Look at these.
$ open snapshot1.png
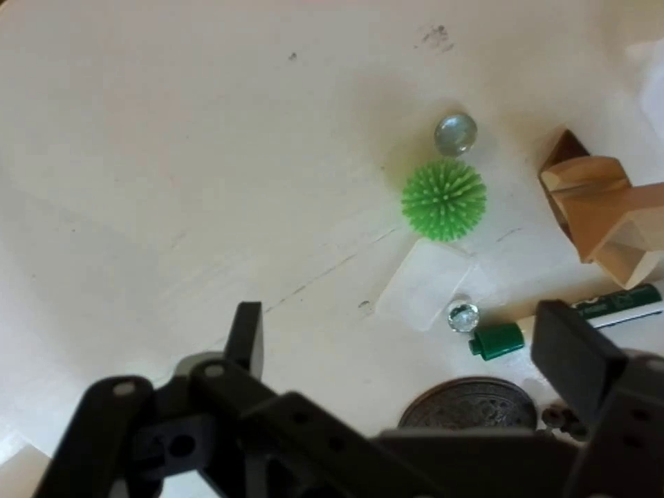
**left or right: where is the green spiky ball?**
right

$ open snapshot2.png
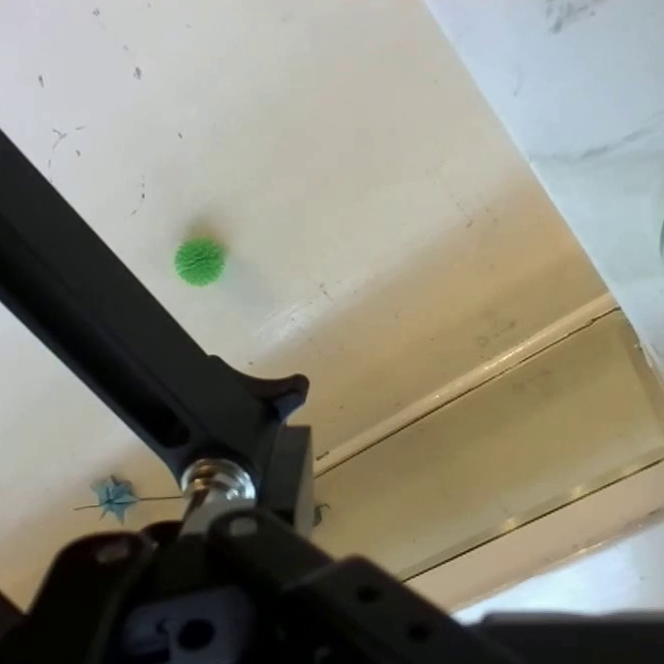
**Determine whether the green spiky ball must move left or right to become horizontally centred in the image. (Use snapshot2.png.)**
right

